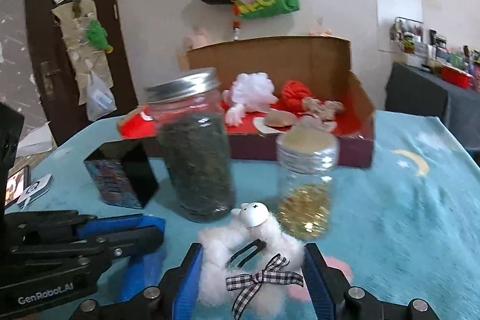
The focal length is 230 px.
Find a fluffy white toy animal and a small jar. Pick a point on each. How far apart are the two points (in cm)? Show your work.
Fluffy white toy animal: pixel (253, 222), depth ≈ 11.9 cm
Small jar: pixel (185, 106), depth ≈ 14.2 cm
Offset across the image ≈ 8.7 cm
Depth offset = 14.2 − 11.9 = 2.3 cm
Total distance = √(offset across the image² + depth offset²) = √(8.7² + 2.3²) = 9.0 cm
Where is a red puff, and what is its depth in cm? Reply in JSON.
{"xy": [293, 91], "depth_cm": 38.1}
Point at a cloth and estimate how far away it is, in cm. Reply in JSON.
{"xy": [422, 225], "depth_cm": 16.4}
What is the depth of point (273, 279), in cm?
9.9
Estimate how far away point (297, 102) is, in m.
0.385
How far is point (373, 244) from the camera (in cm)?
16.1
